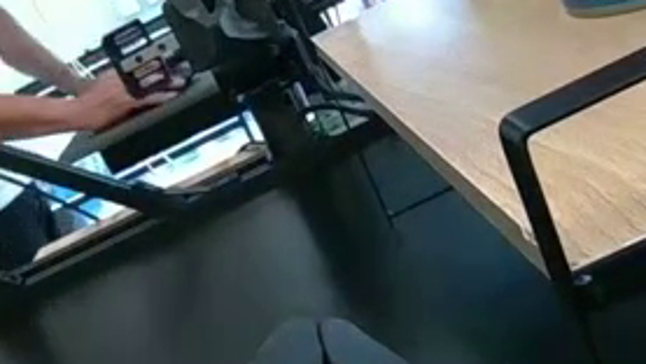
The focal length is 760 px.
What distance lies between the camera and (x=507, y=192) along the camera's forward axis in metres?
0.204

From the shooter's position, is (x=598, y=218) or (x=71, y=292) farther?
(x=71, y=292)

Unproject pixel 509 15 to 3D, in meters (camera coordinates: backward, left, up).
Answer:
(-0.364, -0.085, 0.076)

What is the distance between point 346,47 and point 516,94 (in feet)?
0.681

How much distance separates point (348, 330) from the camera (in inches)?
3.95

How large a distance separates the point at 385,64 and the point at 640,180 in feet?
0.723

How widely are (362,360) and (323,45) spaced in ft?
1.410

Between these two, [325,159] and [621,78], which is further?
[325,159]

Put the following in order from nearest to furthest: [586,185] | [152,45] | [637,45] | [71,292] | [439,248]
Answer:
[586,185]
[637,45]
[439,248]
[152,45]
[71,292]

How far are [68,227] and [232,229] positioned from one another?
24.8cm

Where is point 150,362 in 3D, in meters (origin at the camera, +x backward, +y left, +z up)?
(-0.527, 0.124, -0.129)

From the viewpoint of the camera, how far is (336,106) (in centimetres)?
76.6

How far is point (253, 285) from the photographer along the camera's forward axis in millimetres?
574

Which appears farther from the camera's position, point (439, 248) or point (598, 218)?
point (439, 248)

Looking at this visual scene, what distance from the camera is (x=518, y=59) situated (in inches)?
11.83

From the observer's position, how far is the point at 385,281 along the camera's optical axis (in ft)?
1.627

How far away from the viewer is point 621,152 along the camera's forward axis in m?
0.192

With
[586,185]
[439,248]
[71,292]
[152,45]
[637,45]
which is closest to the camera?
[586,185]

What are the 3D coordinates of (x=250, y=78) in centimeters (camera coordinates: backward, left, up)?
(-73.8, 7.2, 10.0)

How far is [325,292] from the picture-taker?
51.5 centimetres

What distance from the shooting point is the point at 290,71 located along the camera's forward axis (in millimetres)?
744

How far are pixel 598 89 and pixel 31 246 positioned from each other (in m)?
0.775

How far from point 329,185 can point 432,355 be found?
0.310 m
